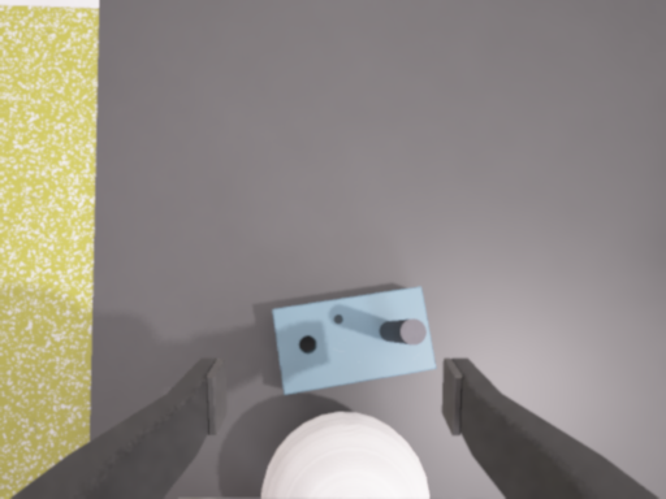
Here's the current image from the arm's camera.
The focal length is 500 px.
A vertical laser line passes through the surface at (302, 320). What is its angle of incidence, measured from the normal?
~0 degrees

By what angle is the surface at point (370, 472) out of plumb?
~54 degrees

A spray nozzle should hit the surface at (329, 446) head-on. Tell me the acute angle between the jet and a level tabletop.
~39 degrees

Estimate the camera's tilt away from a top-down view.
~10 degrees

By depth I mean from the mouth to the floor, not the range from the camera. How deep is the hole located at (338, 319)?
~0.005 m

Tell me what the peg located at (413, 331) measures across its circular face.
~0.009 m

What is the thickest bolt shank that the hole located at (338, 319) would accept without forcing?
~0.004 m

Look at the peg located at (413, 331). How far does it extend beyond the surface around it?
~0.046 m

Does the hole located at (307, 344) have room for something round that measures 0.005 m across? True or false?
true

